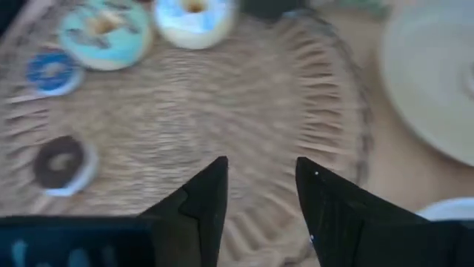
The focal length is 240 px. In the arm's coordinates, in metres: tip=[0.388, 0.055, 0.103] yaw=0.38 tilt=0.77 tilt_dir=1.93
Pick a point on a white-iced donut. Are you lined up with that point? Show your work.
White-iced donut: pixel (195, 21)
Going straight down, the gripper lands at: (245, 203)
Gap right in the picture ≈ -0.049 m
Gap up in the picture ≈ 0.163 m
Picture right, in the arm's axes = (cos(yaw), sin(yaw)) = (cos(0.38), sin(0.38)) = (0.929, 0.371)
Picture up, in the arm's axes = (-sin(yaw), cos(yaw)) = (-0.371, 0.929)
Move = gap right · picture right + gap up · picture up = -0.049 · (0.929, 0.371) + 0.163 · (-0.371, 0.929) = (-0.106, 0.133) m
Goal = tip + move = (0.388, 0.055) + (-0.106, 0.133) = (0.282, 0.188) m
Length of the move = √((-0.106)² + 0.133²) = 0.170 m
Lined up (within 0.02 m)? 0.170 ≥ 0.02, so no
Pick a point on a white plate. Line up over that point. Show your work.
White plate: pixel (426, 52)
Going straight down, the gripper lands at: (245, 203)
Gap right in the picture ≈ 0.197 m
Gap up in the picture ≈ 0.157 m
Picture right, in the arm's axes = (cos(yaw), sin(yaw)) = (cos(0.38), sin(0.38)) = (0.929, 0.371)
Picture up, in the arm's axes = (-sin(yaw), cos(yaw)) = (-0.371, 0.929)
Move = gap right · picture right + gap up · picture up = 0.197 · (0.929, 0.371) + 0.157 · (-0.371, 0.929) = (0.125, 0.219) m
Goal = tip + move = (0.388, 0.055) + (0.125, 0.219) = (0.513, 0.274) m
Length of the move = √(0.125² + 0.219²) = 0.252 m
Lined up to begin with (within 0.02 m)? 0.252 ≥ 0.02, so no
